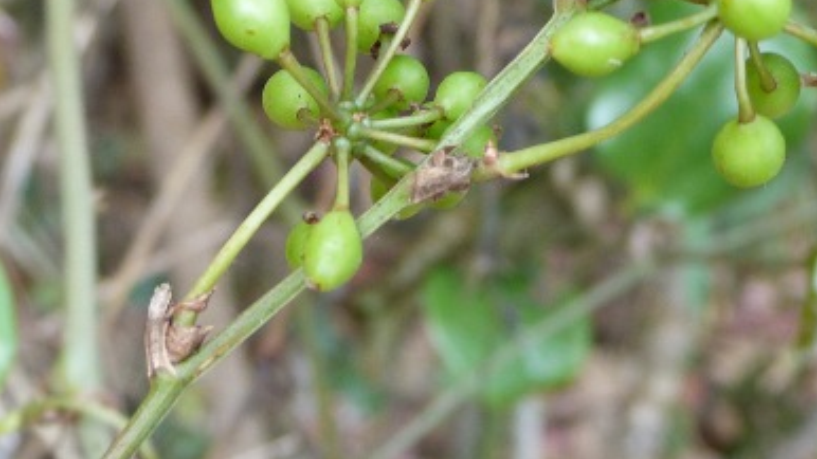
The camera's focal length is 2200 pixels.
What depth does the camera see the plant stem @ x=619, y=123 at?
Answer:
17.8 cm.
How far does the surface at x=339, y=254 lie from the point of view of this shot?
Answer:
17.8 cm.
depth from camera for the surface at x=574, y=47
Answer:
17.8 cm.
Tell me how far it is between the surface at x=339, y=254 and the plant stem @ x=619, y=123.
Answer:
2.5 cm.
